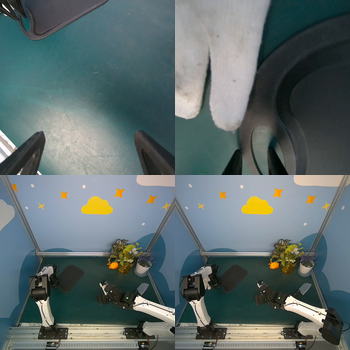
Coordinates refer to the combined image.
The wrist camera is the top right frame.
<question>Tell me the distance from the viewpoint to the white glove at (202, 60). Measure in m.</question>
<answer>0.055m</answer>
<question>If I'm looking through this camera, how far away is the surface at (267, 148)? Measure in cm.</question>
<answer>8.6cm</answer>
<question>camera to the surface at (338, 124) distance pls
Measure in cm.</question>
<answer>7.1cm</answer>
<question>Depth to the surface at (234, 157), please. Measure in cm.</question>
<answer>7.4cm</answer>
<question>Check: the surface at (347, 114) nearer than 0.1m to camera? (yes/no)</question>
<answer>yes</answer>
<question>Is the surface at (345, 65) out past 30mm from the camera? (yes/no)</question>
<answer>yes</answer>
